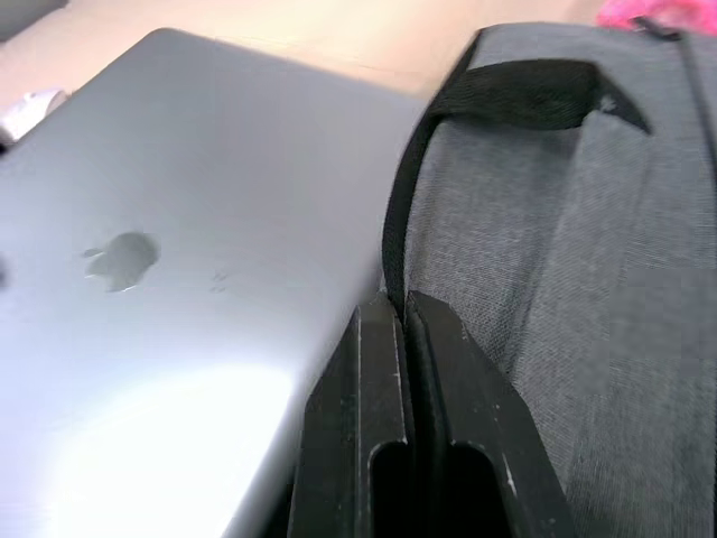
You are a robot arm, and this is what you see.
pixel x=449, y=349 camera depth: 7.1 cm
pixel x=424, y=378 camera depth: 6.8 cm
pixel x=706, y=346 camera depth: 9.1 cm
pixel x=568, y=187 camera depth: 11.8 cm
